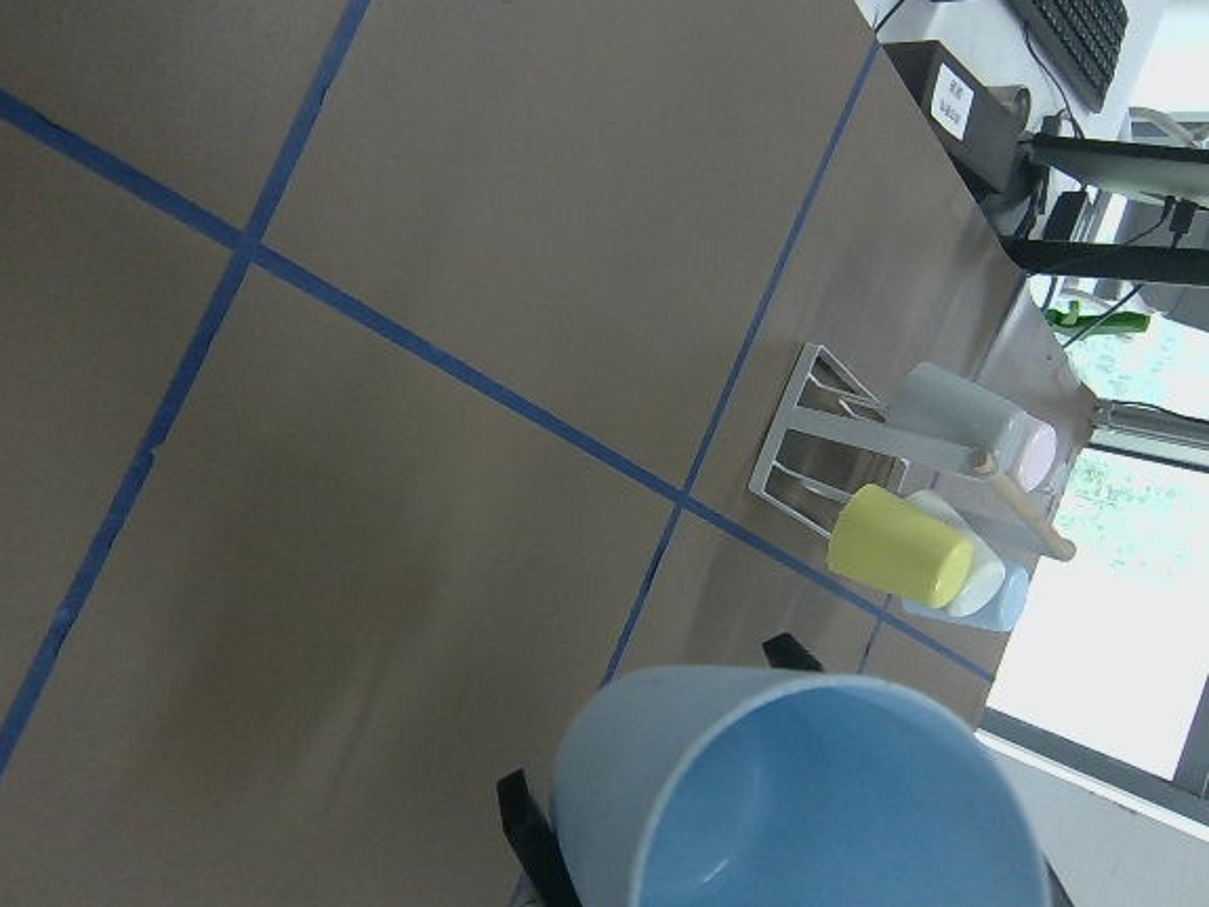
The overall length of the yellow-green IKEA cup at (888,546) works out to 9.6 centimetres.
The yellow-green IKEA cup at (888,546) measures 6.5 centimetres across.
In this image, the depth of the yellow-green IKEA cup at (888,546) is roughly 70.9 centimetres.
